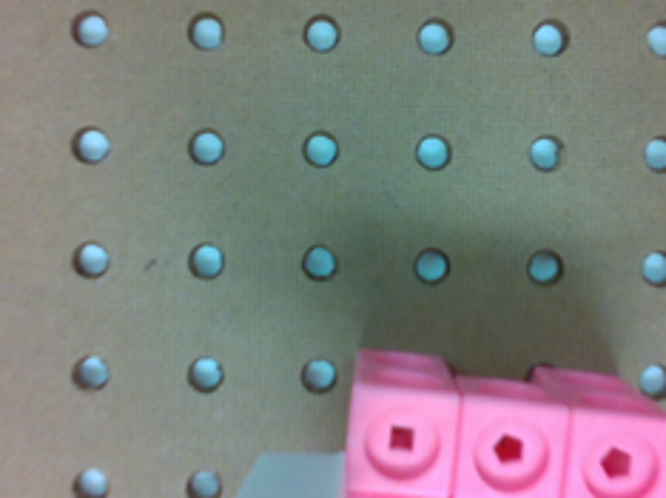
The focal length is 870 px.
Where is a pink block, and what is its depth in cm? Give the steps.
Location: (510, 448)
Edges: (458, 438), (565, 451)
Span in the image = √((565 − 458)² + (451 − 438)²) = 108 px
Actual span ≈ 1.9 cm
Distance from the camera = focal length × actual span ÷ span in the image = 870 × 1.9 ÷ 108 = 15.3 cm
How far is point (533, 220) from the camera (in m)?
0.189
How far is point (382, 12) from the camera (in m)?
0.186
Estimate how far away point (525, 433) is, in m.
0.153
